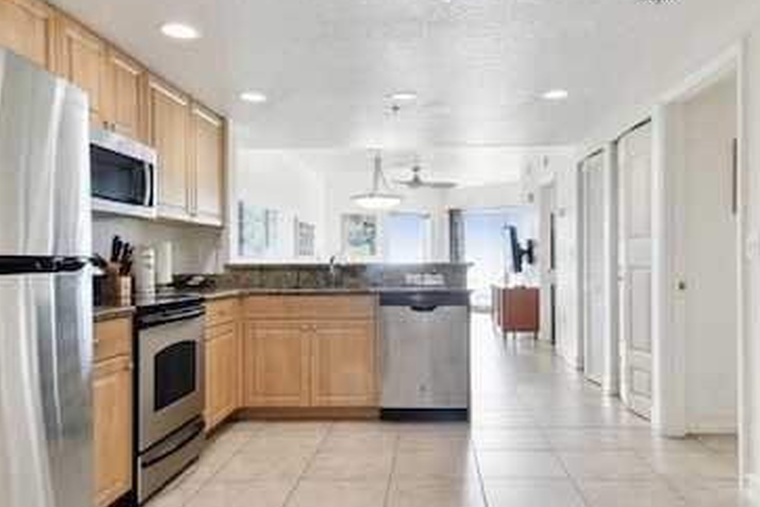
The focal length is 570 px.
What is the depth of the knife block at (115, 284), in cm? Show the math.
Edge pixels: (115, 262), (115, 306)
Physical span ≈ 23.6 cm
Span in pixels = 306 - 262 = 44 px
Distance from the camera = focal length × physical span / span in pixels = 570 × 23.6 / 44 = 305.7 cm
